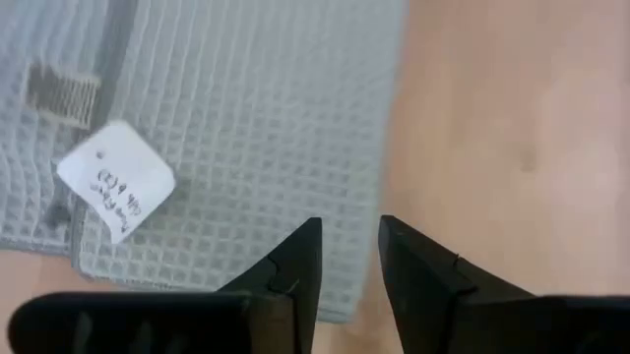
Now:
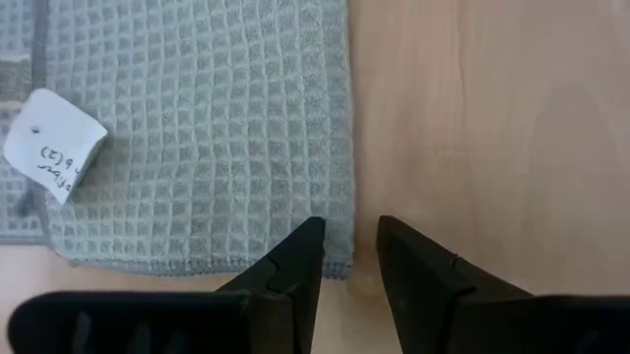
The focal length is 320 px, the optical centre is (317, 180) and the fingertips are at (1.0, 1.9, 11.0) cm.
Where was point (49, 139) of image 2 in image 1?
[111, 165]
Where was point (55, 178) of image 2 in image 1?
[103, 199]
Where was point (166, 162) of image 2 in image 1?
[228, 209]
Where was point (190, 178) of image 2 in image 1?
[250, 226]
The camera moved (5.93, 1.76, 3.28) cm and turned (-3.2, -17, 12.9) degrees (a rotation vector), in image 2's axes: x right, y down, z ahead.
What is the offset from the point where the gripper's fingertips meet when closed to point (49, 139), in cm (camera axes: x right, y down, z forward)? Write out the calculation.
In image 1: (111, 165)
Lens distortion: small
Without the rotation = (111, 165) rotated by (3.2, 17, -12.9) degrees = (226, 181)
Parallax in x = 226 − 49 = 177 px
Pixels from centre = 226 − 317 = -91 px
Depth = (focal length × move right − pixels from centre × move ahead) / parallax = (320 × 5.93 − (-91) × 3.28) / 177 = (1897.6 − (-298.48)) / 177 = 2196.08 / 177 = 12.4 cm
Right of the camera = (x − centre x) × depth / focal length = (49 − 317) × 12.4 / 320 = -10.4 cm
Down from the camera = (y − centre y) × depth / focal length = (139 − 180) × 12.4 / 320 = -1.6 cm
From the fingertips = (right, down, depth) − fingertips = (-10.4, -1.6, 12.4) − (1.0, 1.9, 11.0) = (-11.4, -3.5, 1.4) cm
Is that point where the fingertips would close? no
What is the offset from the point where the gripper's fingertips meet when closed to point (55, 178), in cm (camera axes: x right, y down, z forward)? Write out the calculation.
In image 1: (103, 199)
Lens distortion: small
Without the rotation = (103, 199) rotated by (3.2, 17, -12.9) degrees = (227, 211)
Parallax in x = 227 − 55 = 172 px
Pixels from centre = 227 − 317 = -90 px
Depth = (focal length × move right − pixels from centre × move ahead) / parallax = (320 × 5.93 − (-90) × 3.28) / 172 = (1897.6 − (-295.2)) / 172 = 2192.8 / 172 = 12.7 cm
Right of the camera = (x − centre x) × depth / focal length = (55 − 317) × 12.7 / 320 = -10.4 cm
Down from the camera = (y − centre y) × depth / focal length = (178 − 180) × 12.7 / 320 = -0.1 cm
From the fingertips = (right, down, depth) − fingertips = (-10.4, -0.1, 12.7) − (1.0, 1.9, 11.0) = (-11.4, -2.0, 1.7) cm
Is that point where the fingertips would close? no
